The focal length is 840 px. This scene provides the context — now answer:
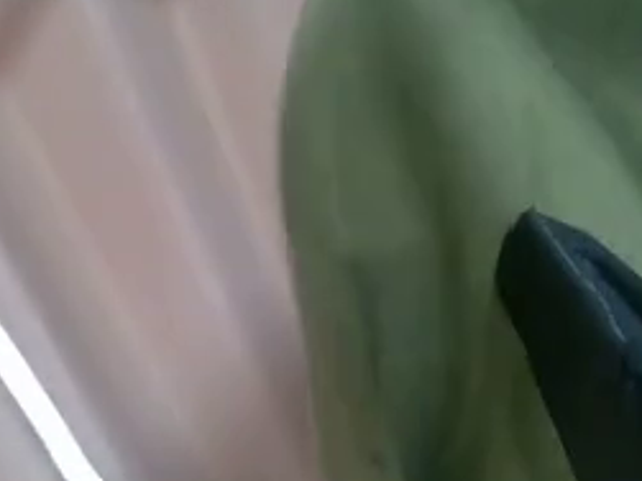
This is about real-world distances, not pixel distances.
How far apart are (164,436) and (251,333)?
0.15m

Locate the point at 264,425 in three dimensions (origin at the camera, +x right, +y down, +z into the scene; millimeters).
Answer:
(-61, 199, 888)

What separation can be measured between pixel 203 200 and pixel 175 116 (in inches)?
3.24

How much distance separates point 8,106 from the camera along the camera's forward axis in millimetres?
648

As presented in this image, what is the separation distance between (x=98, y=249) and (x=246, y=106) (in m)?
0.18

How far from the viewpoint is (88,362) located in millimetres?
758

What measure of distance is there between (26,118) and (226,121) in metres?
0.18

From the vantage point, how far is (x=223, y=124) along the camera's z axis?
0.74 meters

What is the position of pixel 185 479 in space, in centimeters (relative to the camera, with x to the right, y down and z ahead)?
(-14.8, 26.4, 89.4)

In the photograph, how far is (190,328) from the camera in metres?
0.80

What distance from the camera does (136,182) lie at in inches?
28.32

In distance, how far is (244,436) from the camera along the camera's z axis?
885 mm

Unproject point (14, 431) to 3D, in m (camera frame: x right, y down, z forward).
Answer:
(-0.282, 0.177, 0.724)

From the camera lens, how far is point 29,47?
2.095 feet

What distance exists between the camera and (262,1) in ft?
2.39

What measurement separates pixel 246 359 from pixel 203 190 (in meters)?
0.19

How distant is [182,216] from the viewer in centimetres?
74.6
